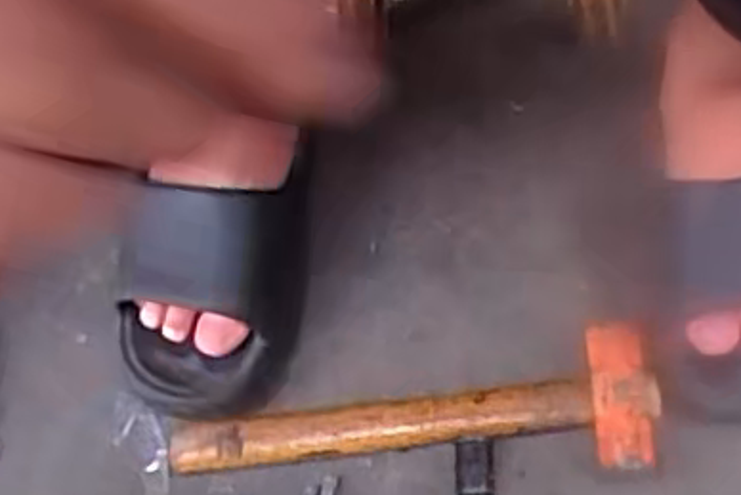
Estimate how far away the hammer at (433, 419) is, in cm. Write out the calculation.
Edges: (173, 431), (657, 425)
Physical size parallel to the image plane: about 30.8 cm
Size in the image = sqrt((657 - 173)^2 + (431 - 425)^2) = 484 px
Focal length: about 1070 px
Depth = focal length * physical size / size in the image = 1070 * 30.8 / 484 = 68.1 cm
